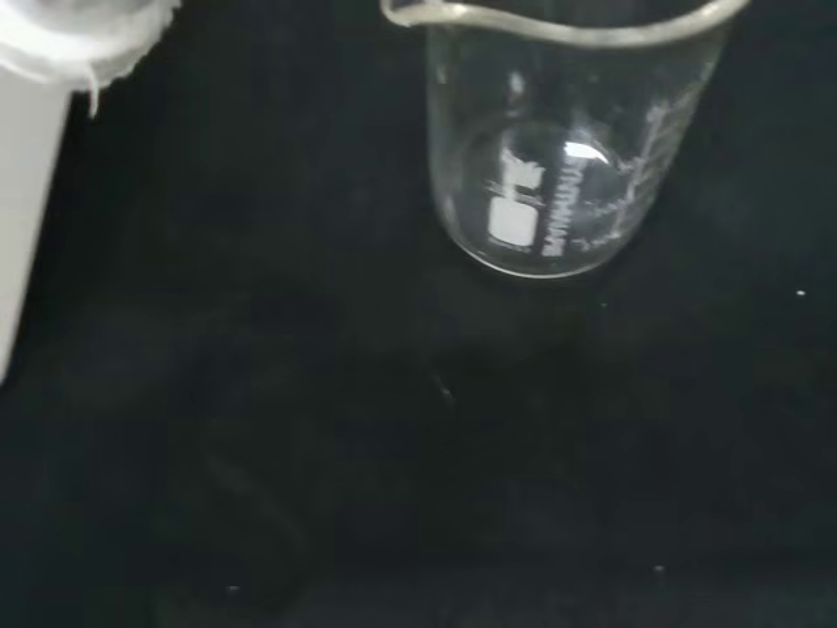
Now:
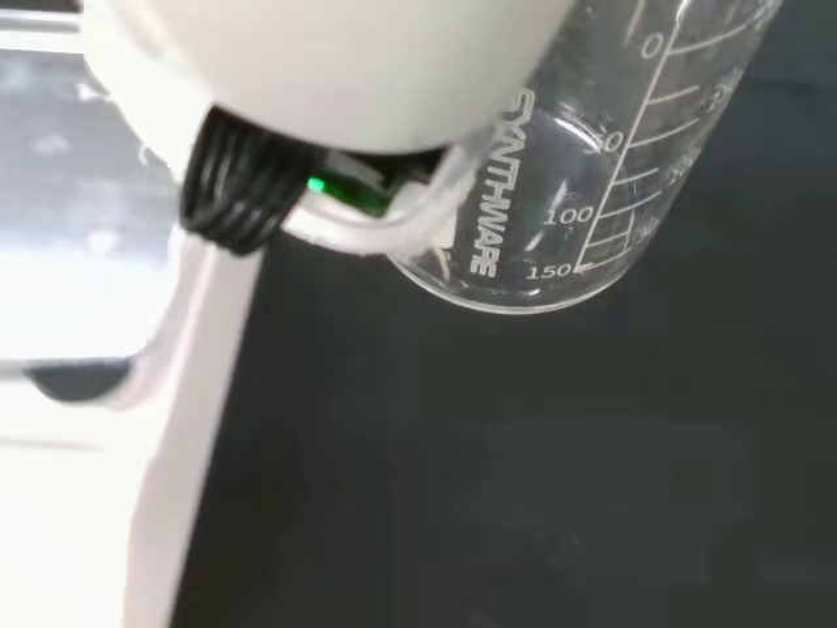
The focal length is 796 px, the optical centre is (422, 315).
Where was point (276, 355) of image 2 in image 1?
out of view
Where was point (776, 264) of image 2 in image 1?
out of view
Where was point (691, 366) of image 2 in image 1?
out of view
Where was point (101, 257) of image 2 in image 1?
out of view
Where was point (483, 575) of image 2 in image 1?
[360, 158]
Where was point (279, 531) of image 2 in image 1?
[155, 136]
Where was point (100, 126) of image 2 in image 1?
out of view
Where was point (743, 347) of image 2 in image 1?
out of view
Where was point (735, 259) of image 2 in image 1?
out of view
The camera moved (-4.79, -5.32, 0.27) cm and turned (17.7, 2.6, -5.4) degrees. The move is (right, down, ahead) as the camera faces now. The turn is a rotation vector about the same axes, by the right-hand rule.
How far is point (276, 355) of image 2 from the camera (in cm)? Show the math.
Same point in image 1: out of view, so can't triangulate
Depth by eye ≈ 29.5 cm
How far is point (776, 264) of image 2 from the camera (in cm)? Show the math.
Same point in image 1: out of view, so can't triangulate
Depth by eye ≈ 34.4 cm
